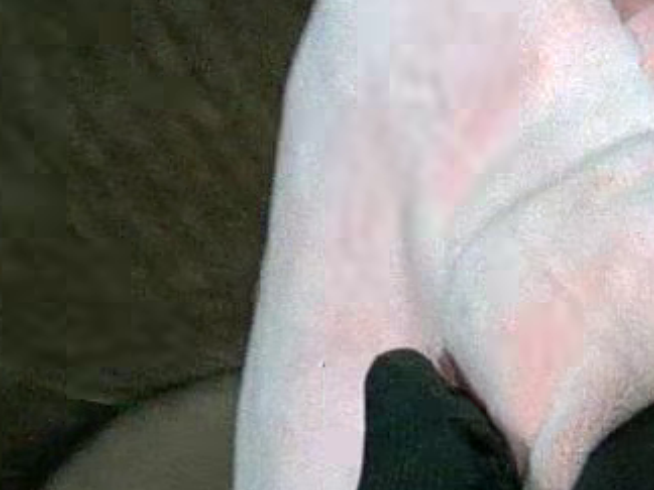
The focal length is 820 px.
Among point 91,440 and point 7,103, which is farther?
point 91,440

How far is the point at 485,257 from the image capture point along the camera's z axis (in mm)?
86

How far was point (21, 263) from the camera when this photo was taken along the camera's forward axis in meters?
0.503

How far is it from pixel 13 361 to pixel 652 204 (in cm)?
54.7

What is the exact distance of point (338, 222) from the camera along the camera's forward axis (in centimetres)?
14.1

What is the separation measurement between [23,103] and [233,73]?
119 mm

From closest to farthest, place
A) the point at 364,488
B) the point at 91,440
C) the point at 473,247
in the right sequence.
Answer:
the point at 364,488, the point at 473,247, the point at 91,440

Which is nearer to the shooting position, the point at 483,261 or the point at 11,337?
the point at 483,261

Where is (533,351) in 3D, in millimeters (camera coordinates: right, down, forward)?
(19, 10, 73)

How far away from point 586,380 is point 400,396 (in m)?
0.017

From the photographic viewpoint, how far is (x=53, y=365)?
0.569 metres

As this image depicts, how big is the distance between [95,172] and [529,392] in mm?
404

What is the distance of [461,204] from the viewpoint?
11.2 cm

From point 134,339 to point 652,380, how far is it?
495mm

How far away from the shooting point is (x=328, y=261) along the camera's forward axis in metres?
0.141

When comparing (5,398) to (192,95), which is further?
(5,398)

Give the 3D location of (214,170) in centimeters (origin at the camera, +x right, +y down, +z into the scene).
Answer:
(-5.3, -3.5, 42.4)

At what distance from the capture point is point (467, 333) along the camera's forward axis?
0.263ft

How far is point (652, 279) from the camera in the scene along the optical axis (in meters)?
0.073

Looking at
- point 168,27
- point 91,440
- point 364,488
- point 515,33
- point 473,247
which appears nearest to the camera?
point 364,488

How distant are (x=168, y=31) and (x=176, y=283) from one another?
157 millimetres

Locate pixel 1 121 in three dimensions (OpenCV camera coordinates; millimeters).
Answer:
(-159, -59, 448)

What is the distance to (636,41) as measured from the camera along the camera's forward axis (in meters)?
0.116
